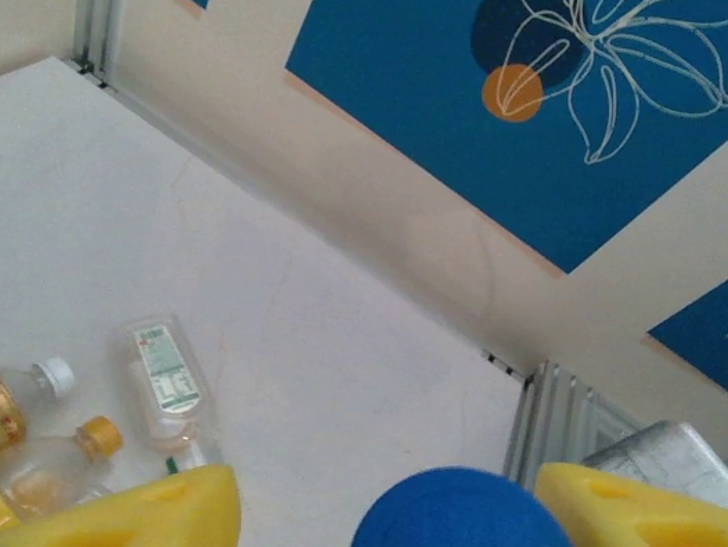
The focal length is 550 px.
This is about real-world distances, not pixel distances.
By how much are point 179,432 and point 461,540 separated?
39.1cm

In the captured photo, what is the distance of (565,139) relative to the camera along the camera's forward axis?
561 millimetres

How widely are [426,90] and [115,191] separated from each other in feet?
1.145

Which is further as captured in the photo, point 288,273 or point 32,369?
point 288,273

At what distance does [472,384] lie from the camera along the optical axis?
0.650 meters

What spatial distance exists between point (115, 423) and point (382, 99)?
1.388ft

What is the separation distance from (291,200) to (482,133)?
269 millimetres

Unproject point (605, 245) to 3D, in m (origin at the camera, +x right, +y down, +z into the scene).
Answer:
(0.275, -0.031, 0.611)

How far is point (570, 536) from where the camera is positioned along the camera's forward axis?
0.076 m

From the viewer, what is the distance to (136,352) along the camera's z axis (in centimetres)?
43.3

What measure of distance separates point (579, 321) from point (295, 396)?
14.86 inches

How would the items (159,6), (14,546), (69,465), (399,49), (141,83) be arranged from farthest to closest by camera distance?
(141,83)
(159,6)
(399,49)
(69,465)
(14,546)

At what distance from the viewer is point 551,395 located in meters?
0.696

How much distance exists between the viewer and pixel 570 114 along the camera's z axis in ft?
1.785

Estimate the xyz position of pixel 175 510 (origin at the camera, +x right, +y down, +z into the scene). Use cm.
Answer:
(-2.6, 3.2, 7.4)

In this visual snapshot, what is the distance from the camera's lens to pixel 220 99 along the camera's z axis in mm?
694

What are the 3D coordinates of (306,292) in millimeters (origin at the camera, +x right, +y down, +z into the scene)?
(-65, 22, 619)

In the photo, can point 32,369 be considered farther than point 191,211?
No

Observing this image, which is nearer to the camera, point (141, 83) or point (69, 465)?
point (69, 465)

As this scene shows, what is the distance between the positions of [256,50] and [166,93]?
0.526 ft

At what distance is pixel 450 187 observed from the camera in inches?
25.32

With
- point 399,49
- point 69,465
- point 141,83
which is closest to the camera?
point 69,465

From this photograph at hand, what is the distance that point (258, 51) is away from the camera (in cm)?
63.7
